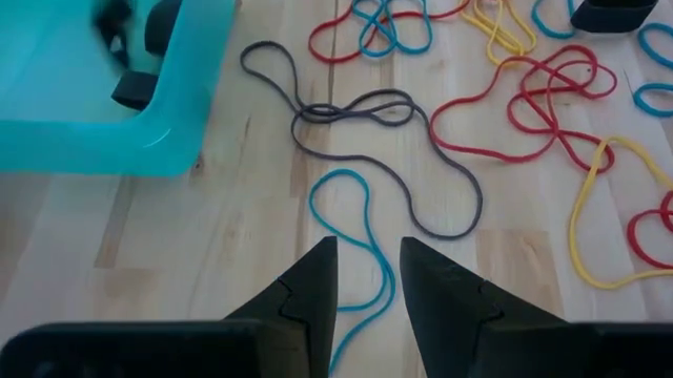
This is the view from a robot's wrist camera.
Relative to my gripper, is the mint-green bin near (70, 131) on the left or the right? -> left
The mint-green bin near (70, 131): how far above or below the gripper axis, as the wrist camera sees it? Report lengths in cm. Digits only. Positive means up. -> +3
